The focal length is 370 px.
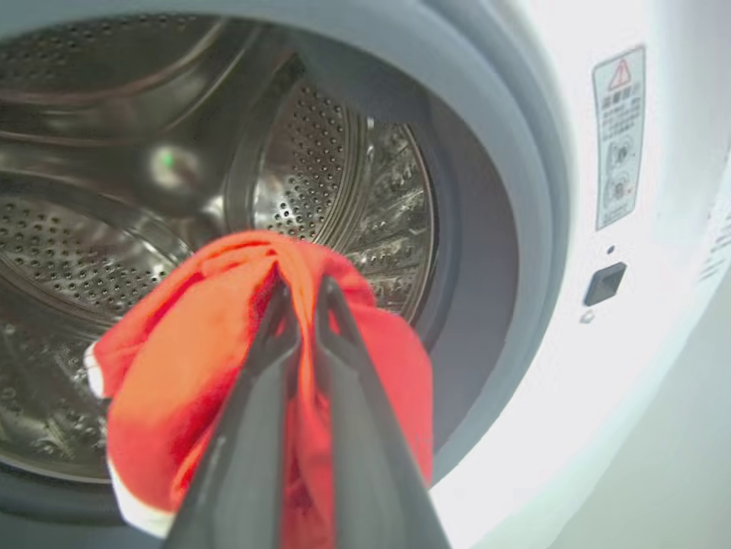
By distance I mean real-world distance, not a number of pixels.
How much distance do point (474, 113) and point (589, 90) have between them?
44 mm

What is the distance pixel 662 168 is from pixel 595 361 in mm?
124

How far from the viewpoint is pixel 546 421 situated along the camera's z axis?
27.0cm

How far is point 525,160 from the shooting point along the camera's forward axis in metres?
0.149

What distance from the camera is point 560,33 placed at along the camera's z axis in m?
0.122

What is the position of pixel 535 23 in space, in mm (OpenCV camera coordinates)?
(52, -76, 116)

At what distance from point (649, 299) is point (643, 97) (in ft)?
0.414

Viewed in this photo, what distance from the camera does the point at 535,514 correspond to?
29.9cm

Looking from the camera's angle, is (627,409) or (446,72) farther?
(627,409)

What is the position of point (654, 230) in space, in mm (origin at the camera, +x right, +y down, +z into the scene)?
(141, -22, 197)

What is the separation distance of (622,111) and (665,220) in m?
0.076

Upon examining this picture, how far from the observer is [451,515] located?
29.7cm

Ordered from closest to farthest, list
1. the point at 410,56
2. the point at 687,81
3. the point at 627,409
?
the point at 410,56, the point at 687,81, the point at 627,409

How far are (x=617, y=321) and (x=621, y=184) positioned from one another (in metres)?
0.094

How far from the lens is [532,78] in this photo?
125 mm

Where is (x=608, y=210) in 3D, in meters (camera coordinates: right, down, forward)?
(0.107, -0.029, 0.177)

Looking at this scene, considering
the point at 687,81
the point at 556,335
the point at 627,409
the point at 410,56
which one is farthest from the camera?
the point at 627,409

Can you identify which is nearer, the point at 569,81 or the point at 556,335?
the point at 569,81

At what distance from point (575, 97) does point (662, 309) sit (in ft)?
0.542

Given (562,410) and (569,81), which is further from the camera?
(562,410)

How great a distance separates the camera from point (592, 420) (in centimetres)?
28.0

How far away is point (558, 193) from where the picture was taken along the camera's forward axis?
16.0 centimetres

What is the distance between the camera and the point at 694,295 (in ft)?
0.755
